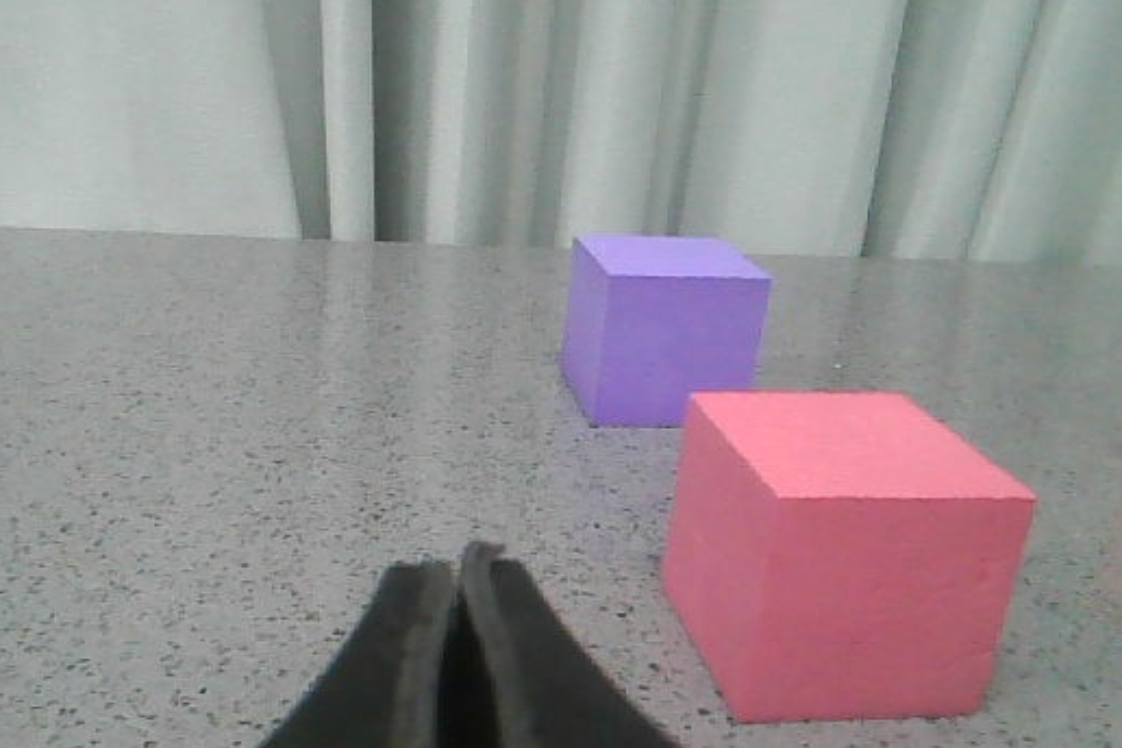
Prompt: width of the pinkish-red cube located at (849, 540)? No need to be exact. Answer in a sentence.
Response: The pinkish-red cube located at (849, 540) is roughly 85 mm across.

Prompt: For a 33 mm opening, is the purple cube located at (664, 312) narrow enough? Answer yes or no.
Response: No.

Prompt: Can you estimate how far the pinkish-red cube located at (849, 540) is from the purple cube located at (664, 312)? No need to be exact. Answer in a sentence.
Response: Between the purple cube located at (664, 312) and the pinkish-red cube located at (849, 540), the distance is 166 mm.

